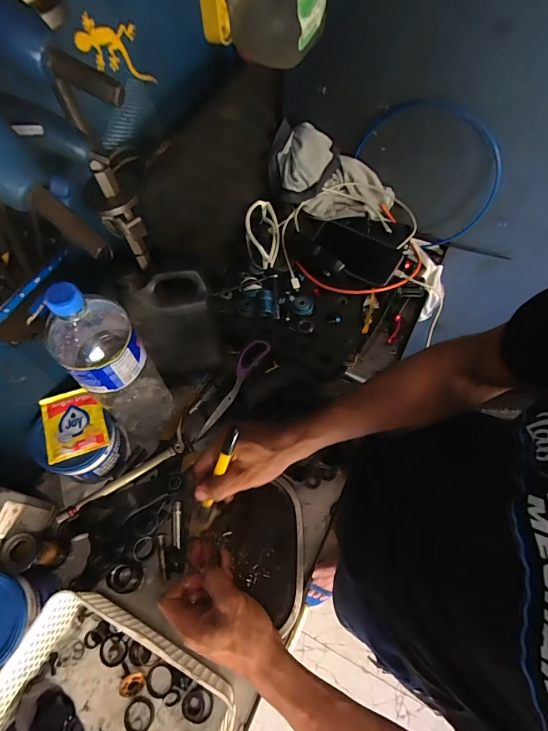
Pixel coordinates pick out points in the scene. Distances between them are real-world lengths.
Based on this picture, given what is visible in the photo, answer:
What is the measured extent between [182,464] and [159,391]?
130 mm

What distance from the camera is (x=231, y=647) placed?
0.334 metres

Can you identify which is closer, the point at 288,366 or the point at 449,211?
the point at 288,366

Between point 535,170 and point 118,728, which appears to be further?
point 535,170

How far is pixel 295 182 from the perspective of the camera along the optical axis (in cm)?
67.4

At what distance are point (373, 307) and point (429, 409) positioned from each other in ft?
1.051

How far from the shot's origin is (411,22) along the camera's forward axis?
1.745 feet

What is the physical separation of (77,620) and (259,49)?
627 mm

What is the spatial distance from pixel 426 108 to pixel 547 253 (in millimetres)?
354

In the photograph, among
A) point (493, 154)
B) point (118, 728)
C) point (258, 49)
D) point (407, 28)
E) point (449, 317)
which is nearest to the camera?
point (258, 49)

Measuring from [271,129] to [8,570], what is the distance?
746 mm

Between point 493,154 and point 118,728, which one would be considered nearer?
point 118,728

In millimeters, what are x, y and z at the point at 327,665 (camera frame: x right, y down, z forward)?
(161, 941, 1105)

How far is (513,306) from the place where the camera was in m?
0.795

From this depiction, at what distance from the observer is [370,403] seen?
0.422m

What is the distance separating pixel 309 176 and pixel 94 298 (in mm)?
448

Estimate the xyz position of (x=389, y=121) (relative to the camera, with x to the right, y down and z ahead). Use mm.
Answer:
(185, -393, 643)

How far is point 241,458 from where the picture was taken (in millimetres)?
407

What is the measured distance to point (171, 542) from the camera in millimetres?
506

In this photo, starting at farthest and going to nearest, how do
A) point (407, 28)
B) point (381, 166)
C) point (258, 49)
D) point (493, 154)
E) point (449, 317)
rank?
point (449, 317), point (381, 166), point (493, 154), point (407, 28), point (258, 49)

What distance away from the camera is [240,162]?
25.06 inches

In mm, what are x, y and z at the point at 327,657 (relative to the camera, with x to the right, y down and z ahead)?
(163, 919, 1112)

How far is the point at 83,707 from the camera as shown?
1.354 ft
